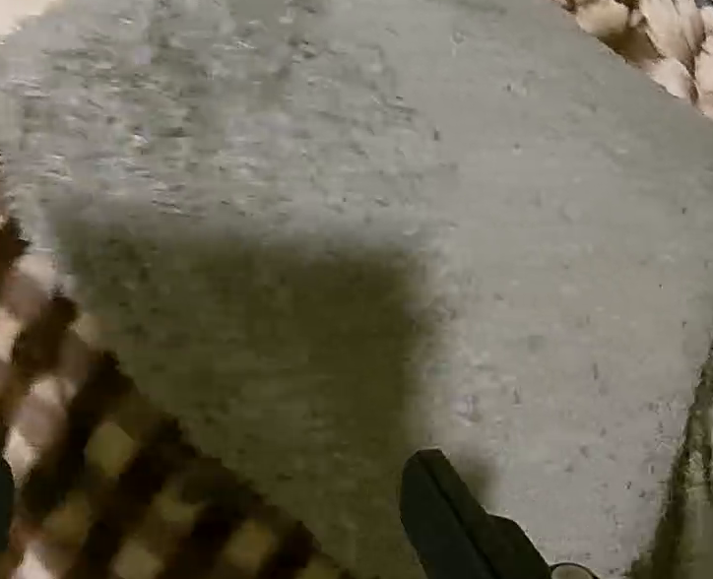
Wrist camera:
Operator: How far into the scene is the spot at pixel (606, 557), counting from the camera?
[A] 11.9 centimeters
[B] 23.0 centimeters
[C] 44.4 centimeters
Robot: B
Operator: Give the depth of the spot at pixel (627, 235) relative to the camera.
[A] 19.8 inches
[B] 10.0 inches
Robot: B
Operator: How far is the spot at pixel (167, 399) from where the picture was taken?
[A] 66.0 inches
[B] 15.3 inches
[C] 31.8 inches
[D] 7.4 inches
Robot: D
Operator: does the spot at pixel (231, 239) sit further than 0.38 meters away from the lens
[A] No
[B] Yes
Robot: A
